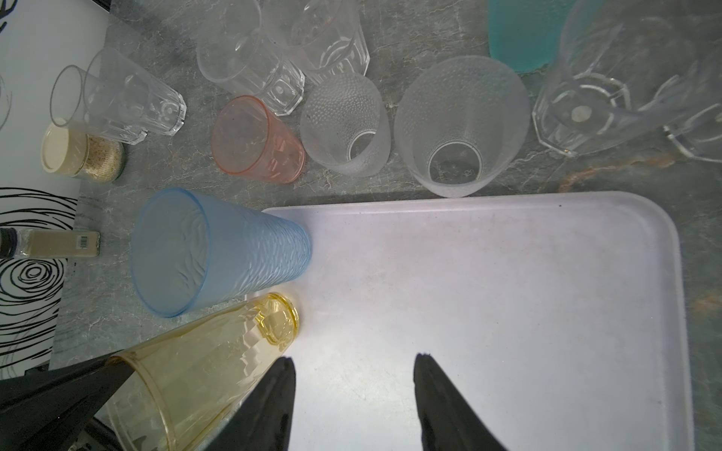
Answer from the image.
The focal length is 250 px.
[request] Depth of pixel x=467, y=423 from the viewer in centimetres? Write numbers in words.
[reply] Six centimetres.
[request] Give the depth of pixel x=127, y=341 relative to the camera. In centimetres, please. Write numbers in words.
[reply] Forty centimetres.
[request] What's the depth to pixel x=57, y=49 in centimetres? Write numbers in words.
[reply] Forty-nine centimetres.
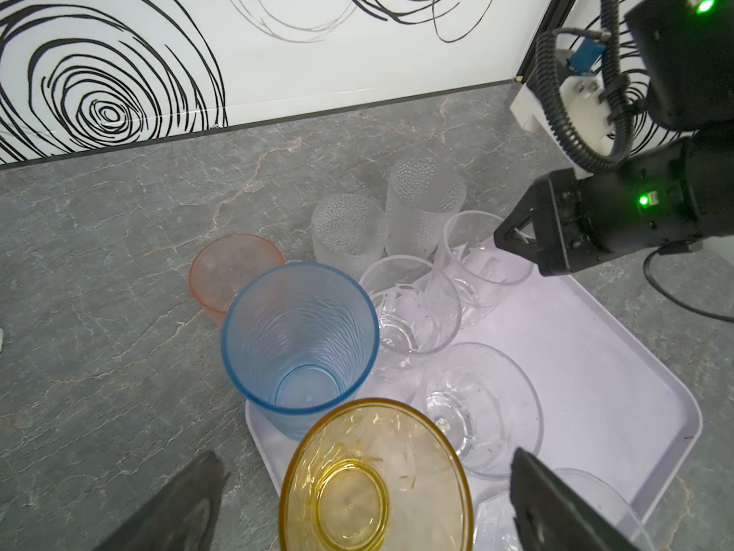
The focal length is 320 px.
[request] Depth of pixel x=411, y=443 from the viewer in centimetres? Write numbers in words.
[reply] Seventeen centimetres.
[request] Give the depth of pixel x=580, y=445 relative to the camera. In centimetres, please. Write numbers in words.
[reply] Thirty centimetres.
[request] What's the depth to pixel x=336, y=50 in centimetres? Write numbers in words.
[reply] Fifty-one centimetres.
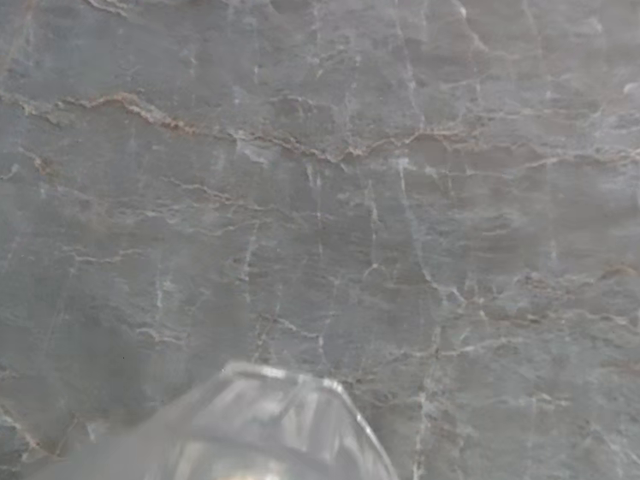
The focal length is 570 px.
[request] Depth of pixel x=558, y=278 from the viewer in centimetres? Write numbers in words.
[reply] Fifteen centimetres.
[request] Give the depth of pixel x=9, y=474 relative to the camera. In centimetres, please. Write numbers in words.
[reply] Seventeen centimetres.
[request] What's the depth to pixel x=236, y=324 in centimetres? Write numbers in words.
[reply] Sixteen centimetres.
